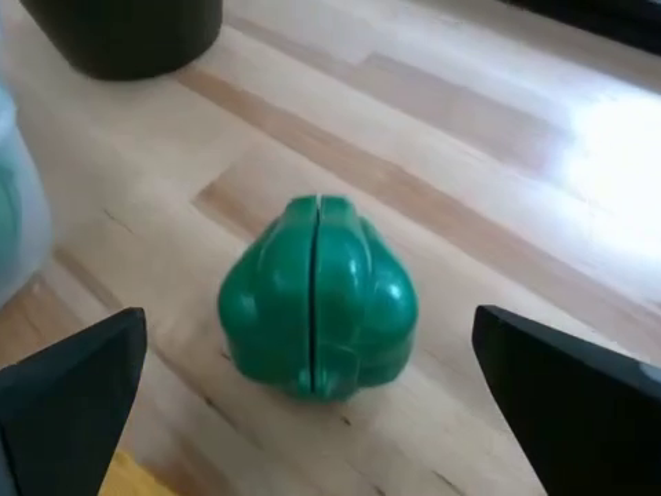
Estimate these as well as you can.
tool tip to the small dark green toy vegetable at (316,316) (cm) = 1.5
